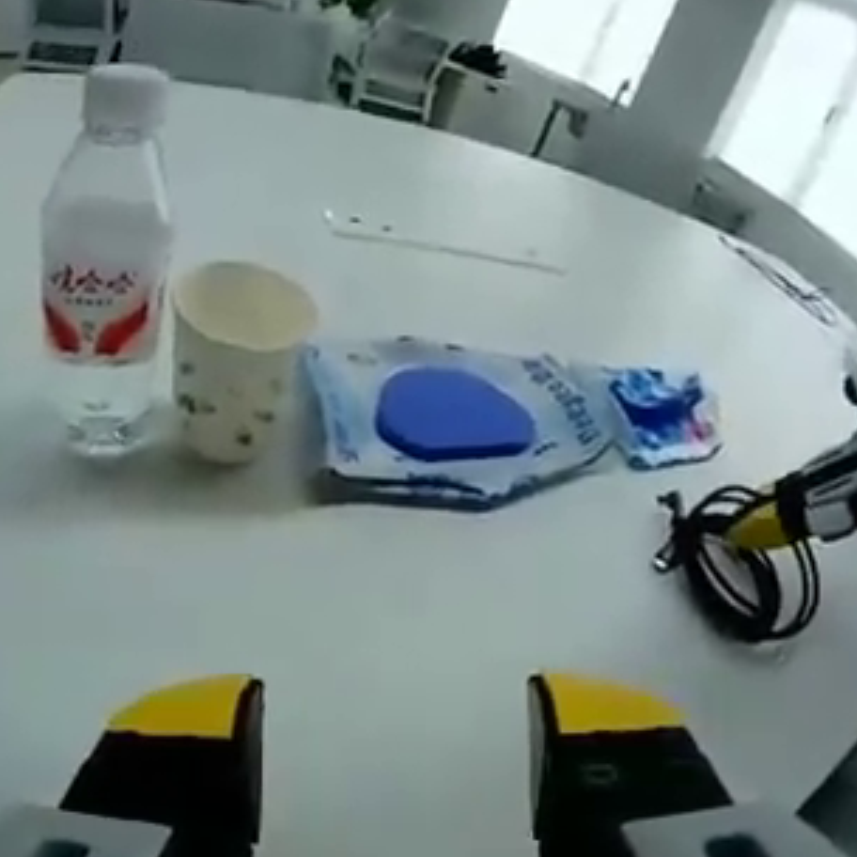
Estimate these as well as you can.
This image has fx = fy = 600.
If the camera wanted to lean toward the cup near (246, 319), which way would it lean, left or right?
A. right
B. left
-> B
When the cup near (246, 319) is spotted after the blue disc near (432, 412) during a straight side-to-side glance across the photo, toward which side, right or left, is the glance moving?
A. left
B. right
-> A
